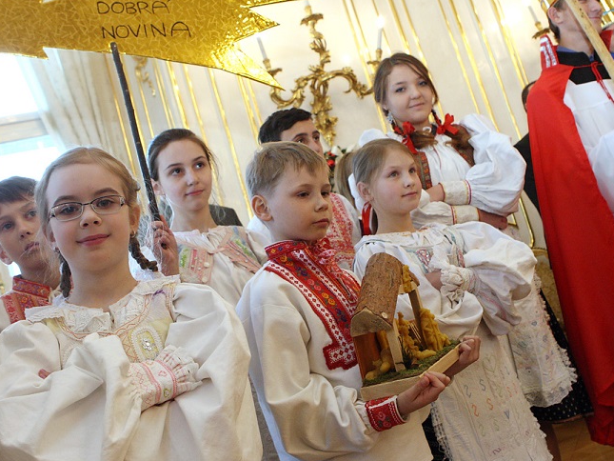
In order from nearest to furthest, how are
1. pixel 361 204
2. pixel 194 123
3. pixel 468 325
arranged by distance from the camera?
1. pixel 468 325
2. pixel 361 204
3. pixel 194 123

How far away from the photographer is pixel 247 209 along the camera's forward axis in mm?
4434

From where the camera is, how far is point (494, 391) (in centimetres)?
201

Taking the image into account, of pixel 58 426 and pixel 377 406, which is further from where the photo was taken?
pixel 377 406

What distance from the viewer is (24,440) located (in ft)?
4.05

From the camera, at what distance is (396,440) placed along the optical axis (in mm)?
1714

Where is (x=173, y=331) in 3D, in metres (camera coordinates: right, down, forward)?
(-0.25, 0.19, 1.48)

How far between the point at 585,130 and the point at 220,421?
199cm

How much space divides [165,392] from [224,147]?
3.15 meters

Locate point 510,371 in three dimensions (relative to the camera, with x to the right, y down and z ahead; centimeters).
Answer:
(57, 39, 212)

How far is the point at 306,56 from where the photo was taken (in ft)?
15.2

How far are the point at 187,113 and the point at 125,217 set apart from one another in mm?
2859

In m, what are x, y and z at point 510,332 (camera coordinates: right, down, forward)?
(0.63, 0.31, 2.34)

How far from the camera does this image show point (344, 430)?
63.1 inches

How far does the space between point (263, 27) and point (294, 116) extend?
454mm

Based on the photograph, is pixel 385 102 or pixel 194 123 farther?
pixel 194 123

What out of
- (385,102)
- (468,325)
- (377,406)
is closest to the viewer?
(377,406)

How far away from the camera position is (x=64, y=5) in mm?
2510

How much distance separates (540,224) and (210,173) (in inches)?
115

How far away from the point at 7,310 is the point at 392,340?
1.01 m

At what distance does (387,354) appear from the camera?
1.61 m

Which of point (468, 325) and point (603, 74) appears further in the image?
point (603, 74)

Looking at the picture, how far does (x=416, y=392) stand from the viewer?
4.99 feet
